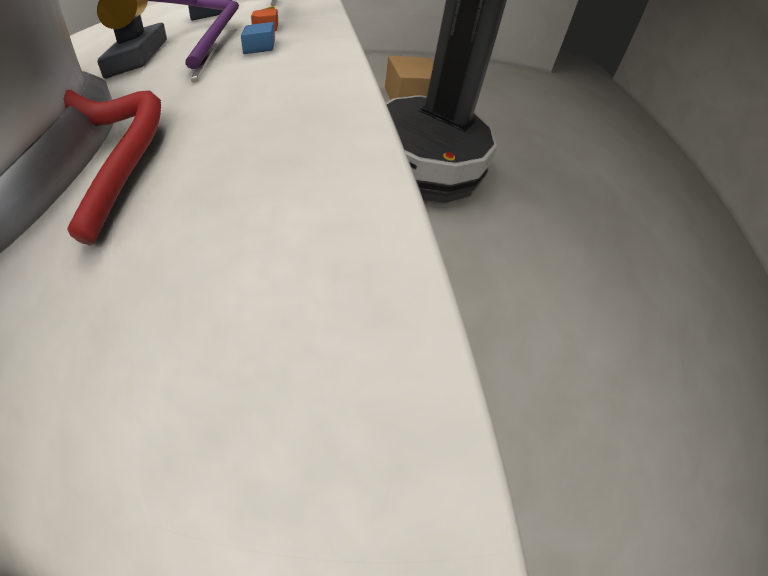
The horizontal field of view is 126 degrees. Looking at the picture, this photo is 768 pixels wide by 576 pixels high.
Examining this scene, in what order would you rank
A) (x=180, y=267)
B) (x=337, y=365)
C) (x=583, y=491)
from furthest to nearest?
(x=583, y=491) → (x=180, y=267) → (x=337, y=365)

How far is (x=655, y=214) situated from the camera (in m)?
1.723

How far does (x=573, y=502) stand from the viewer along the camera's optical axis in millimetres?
890

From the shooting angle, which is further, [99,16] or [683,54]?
[683,54]

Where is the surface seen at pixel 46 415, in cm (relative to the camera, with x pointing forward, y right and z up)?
(16.5, -25.9, -9.8)

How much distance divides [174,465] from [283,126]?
340 millimetres

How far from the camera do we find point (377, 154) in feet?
1.087

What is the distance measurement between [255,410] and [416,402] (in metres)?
0.101

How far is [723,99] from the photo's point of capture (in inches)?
68.93

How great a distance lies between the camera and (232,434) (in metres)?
0.188

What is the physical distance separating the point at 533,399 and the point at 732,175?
311.8 centimetres

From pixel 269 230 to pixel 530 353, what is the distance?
1125mm

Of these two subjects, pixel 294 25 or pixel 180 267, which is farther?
pixel 294 25

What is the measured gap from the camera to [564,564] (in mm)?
774

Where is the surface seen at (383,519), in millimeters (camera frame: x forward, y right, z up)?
(172, 0, -135)

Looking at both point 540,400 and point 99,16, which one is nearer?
point 99,16

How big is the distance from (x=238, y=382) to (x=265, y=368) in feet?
0.067

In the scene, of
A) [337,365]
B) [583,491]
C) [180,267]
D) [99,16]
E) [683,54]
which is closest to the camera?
[337,365]

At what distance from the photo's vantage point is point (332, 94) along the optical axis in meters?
0.391

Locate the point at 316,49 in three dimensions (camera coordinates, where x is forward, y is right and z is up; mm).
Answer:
(475, -112, 394)

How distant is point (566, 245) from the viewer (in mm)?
1460

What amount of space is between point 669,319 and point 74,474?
199.9cm

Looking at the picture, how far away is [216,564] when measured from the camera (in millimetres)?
143
